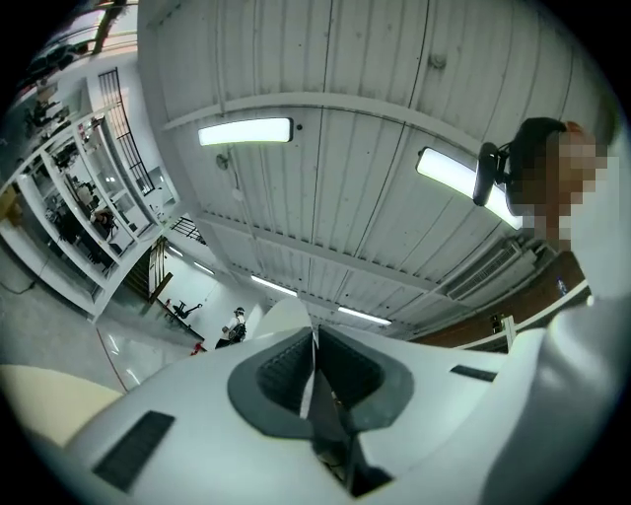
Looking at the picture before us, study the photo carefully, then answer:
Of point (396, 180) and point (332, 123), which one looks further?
point (396, 180)

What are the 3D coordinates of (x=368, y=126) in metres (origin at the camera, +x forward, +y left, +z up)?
(1.048, -0.472, 1.117)

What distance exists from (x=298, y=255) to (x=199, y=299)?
4487 millimetres

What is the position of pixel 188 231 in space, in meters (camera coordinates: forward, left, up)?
(5.028, 5.149, 0.887)

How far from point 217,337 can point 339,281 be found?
439.2cm

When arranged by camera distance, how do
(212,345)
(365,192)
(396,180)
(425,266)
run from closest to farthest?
(396,180)
(365,192)
(425,266)
(212,345)

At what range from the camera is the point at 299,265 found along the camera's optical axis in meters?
3.179

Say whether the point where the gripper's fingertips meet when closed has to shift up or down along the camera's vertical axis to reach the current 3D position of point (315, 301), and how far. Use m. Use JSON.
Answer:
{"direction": "down", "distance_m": 1.320}

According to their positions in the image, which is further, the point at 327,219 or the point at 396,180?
the point at 327,219

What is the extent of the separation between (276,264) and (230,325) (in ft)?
5.691

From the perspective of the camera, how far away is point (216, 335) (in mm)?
4036

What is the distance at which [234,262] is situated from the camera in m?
4.405

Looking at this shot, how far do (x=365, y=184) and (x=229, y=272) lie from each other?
4855mm

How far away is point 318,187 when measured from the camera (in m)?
1.701

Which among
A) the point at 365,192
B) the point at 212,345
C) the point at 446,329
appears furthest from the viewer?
the point at 212,345

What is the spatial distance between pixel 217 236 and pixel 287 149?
3.134 meters

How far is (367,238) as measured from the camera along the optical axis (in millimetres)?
2028

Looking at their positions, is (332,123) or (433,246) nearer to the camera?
(332,123)

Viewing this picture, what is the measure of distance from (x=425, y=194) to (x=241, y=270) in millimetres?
4853

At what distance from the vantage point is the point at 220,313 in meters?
4.470

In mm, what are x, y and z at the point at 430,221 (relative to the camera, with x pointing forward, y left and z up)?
(1480, -1352, 370)

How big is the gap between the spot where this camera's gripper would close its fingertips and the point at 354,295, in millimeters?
3512

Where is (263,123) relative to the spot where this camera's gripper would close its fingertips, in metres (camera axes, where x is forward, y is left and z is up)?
(0.856, 0.427, 1.115)

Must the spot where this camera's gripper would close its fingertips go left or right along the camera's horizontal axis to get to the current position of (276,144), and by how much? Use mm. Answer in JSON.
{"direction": "left", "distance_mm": 435}

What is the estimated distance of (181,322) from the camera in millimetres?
3976

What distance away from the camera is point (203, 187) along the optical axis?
2.330m

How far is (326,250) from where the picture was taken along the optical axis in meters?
2.428
